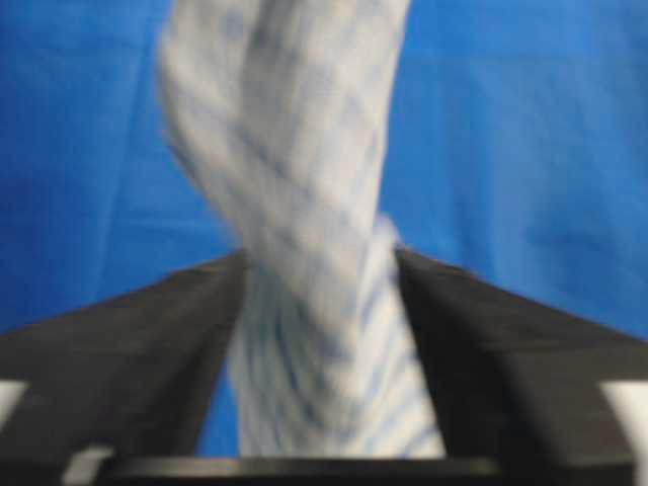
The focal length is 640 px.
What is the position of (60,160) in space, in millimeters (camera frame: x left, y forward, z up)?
(224, 572, 69)

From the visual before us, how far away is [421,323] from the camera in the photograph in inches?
5.62

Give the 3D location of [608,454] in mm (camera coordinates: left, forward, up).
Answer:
(-39, 85, -29)

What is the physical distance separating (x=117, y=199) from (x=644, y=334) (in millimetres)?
439

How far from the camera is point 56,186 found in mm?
558

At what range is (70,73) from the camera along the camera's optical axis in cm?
62.0

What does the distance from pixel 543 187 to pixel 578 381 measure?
0.499 metres

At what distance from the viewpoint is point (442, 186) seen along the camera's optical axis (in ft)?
1.826

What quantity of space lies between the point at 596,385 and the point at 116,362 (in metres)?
0.067

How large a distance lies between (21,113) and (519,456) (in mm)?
610

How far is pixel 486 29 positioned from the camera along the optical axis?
64.4 cm

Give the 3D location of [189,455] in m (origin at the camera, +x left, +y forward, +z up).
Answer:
(0.024, 0.124, -0.042)

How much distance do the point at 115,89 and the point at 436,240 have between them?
0.332 m

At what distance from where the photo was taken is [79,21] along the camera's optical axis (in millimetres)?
651

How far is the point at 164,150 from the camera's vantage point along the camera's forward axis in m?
0.577

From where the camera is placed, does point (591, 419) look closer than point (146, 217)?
Yes

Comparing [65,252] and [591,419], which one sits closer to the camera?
[591,419]

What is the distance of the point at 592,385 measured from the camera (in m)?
0.088

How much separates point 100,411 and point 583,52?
2.131ft

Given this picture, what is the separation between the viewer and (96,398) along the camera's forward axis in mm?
90

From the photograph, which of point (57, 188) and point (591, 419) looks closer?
point (591, 419)
